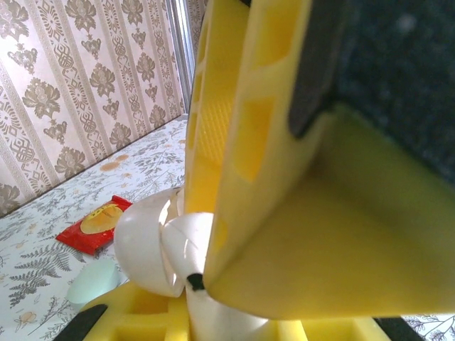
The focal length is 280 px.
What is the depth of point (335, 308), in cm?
3.3
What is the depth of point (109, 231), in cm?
38.0
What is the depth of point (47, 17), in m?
0.50
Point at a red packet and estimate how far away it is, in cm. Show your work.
Position in the image: (92, 232)
Edge pixels: (73, 246), (129, 202)
Apparent size = √((129 − 73)² + (246 − 202)²) = 71 px
Physical size ≈ 9.8 cm
Distance = focal length × physical size ÷ apparent size = 280 × 9.8 ÷ 71 = 38.6 cm
